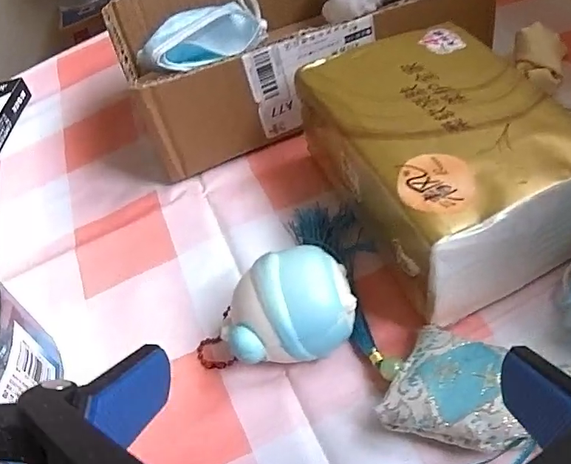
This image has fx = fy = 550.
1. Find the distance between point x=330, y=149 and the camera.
260mm
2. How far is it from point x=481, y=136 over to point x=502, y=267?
54mm
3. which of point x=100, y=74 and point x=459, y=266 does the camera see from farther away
point x=100, y=74
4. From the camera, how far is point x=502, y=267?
207mm
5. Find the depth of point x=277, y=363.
231mm
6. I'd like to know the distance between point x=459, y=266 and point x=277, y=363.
88mm
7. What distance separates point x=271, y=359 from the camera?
215mm
